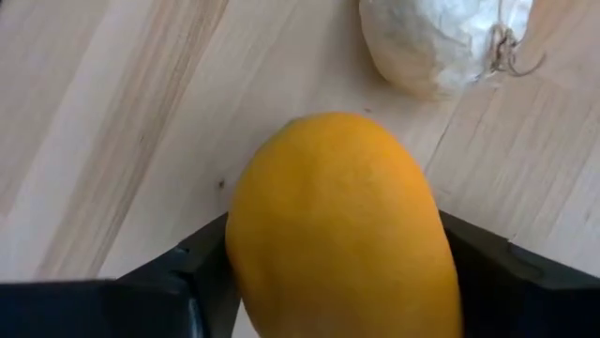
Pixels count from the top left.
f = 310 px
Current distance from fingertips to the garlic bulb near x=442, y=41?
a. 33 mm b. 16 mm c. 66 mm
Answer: c
